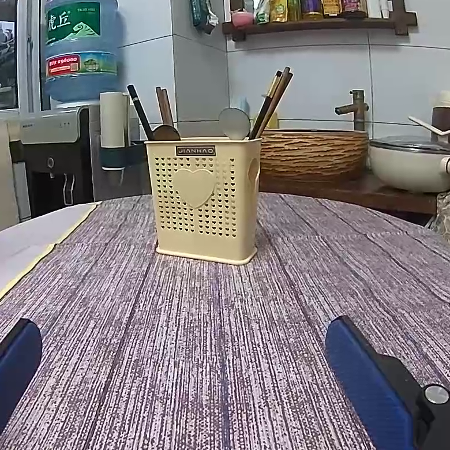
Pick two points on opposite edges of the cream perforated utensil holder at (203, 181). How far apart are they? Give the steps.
Physical size ≈ 13.7 cm
Edge pixels: (153, 197), (257, 202)
Apparent size = √((257 − 153)² + (202 − 197)²) = 104 px
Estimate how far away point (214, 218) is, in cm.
44.1
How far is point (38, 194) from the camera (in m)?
1.181
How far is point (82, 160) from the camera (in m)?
1.018
